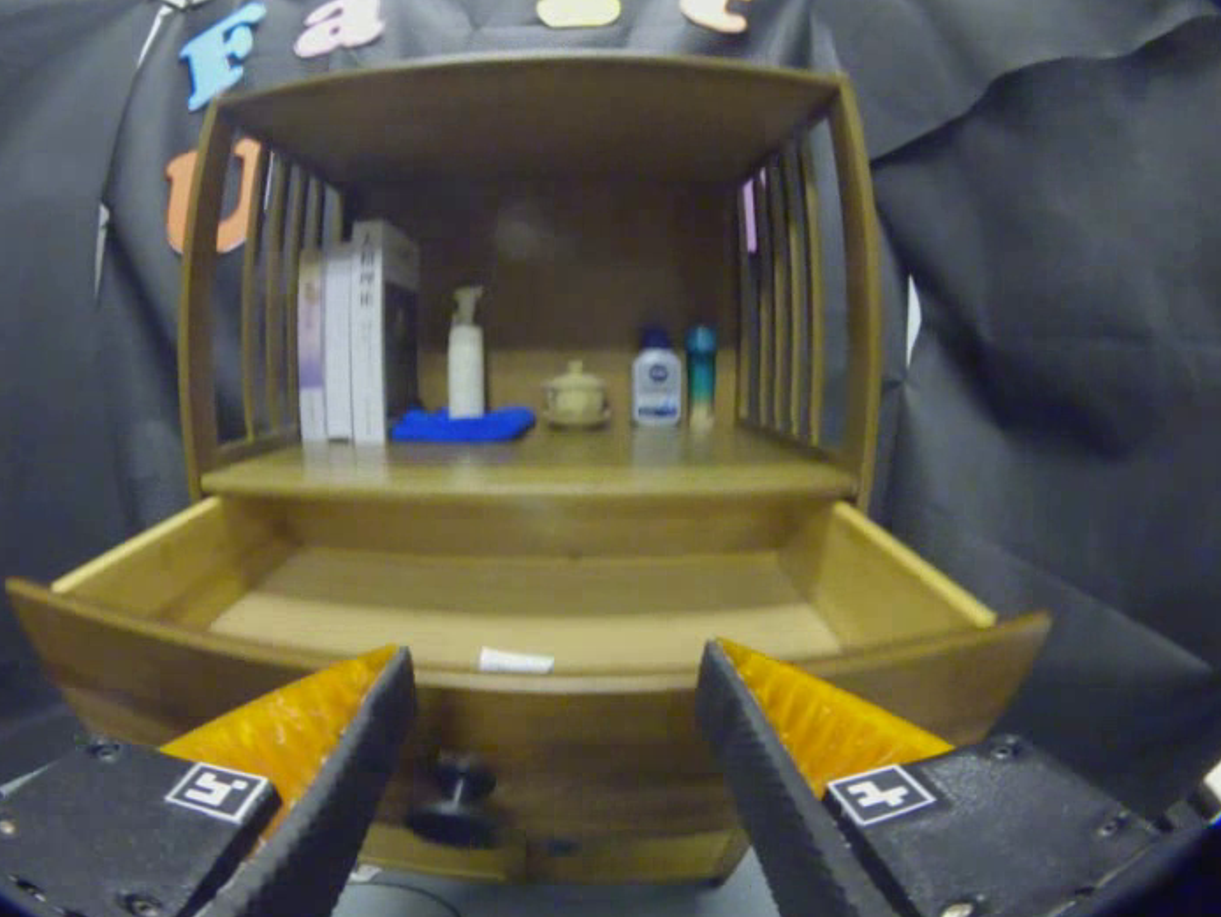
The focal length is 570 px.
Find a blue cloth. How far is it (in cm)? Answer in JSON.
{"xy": [424, 426], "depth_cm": 59.0}
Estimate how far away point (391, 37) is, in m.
0.948
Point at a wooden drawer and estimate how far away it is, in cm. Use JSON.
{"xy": [277, 581], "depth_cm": 44.8}
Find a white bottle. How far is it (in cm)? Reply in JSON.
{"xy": [463, 352], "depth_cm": 67.3}
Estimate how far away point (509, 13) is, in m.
0.964
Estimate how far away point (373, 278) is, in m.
0.545
